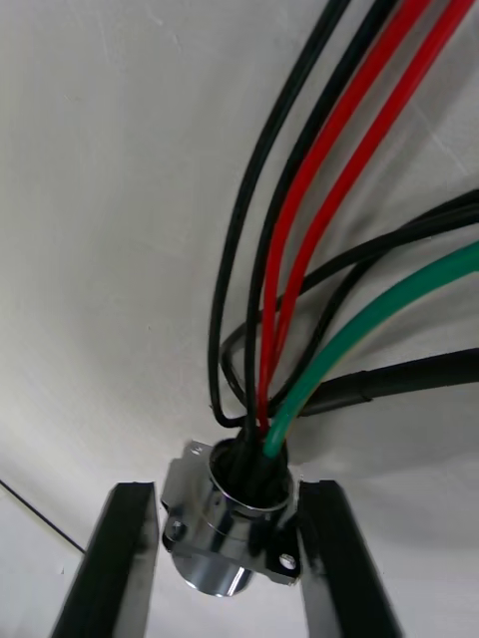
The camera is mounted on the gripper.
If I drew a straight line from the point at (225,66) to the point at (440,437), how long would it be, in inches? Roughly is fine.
Approximately 3 in.
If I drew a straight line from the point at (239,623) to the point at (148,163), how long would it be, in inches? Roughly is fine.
Approximately 10 in.
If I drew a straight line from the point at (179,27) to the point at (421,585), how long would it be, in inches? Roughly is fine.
Approximately 6 in.
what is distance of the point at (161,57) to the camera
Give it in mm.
Approximately 66 mm.
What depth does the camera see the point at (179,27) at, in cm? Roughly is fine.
Approximately 6 cm.
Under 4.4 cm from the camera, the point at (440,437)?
No.
